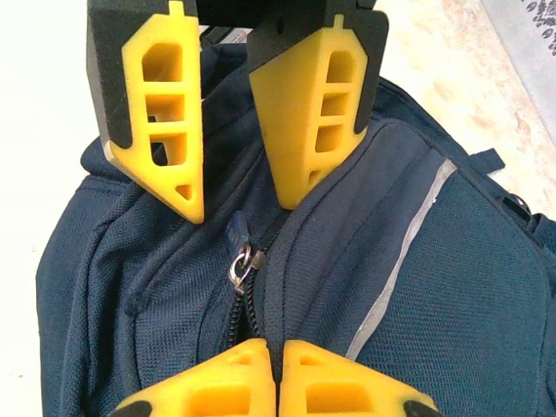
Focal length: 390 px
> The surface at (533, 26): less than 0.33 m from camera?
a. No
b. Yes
a.
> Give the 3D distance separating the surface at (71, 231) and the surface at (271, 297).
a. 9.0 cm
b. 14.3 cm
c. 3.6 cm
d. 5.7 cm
a.
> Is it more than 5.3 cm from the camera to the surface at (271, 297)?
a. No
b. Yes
b.
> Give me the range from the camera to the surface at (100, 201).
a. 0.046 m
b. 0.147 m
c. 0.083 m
b.
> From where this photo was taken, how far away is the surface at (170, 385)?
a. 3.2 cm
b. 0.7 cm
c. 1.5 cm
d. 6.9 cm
d.
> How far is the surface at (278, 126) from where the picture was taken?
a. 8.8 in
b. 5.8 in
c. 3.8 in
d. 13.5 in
b.
